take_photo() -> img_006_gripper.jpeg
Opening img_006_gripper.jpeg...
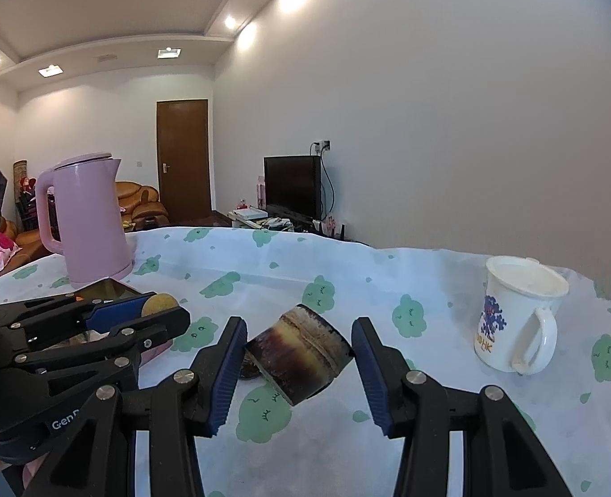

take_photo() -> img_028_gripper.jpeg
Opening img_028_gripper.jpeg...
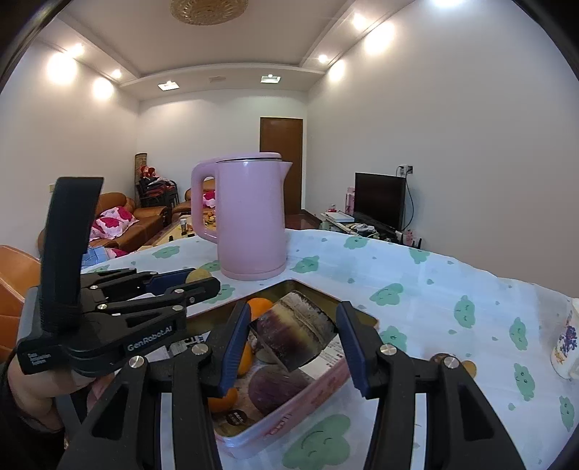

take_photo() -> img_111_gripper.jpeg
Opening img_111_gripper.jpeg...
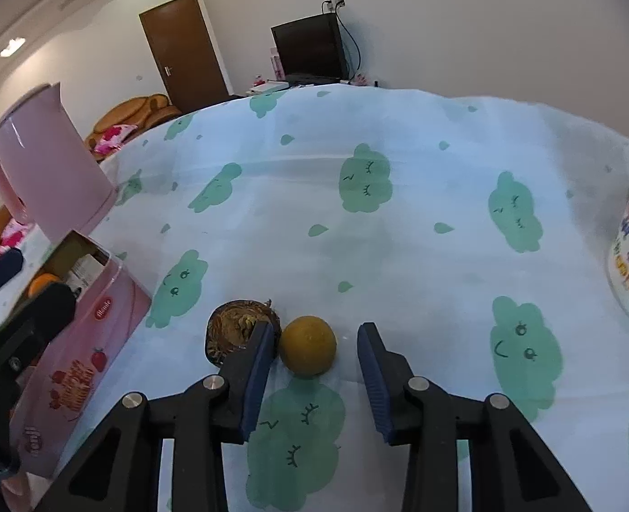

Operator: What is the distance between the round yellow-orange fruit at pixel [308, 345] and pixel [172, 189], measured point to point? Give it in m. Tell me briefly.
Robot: I'd say 0.27 m.
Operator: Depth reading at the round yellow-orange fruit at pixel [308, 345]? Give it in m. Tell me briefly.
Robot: Roughly 0.11 m from the viewpoint.
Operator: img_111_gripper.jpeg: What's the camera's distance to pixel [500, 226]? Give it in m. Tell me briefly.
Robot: Close to 0.16 m.
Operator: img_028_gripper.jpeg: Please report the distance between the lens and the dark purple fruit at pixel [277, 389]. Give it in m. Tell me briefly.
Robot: Its depth is about 0.14 m.
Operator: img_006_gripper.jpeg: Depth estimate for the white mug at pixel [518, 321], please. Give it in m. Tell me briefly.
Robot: Roughly 0.18 m.
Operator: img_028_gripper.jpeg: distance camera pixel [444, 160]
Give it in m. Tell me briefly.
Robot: 1.21 m or so.
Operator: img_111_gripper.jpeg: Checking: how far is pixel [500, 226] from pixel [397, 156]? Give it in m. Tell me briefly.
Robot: It comes to 0.10 m.
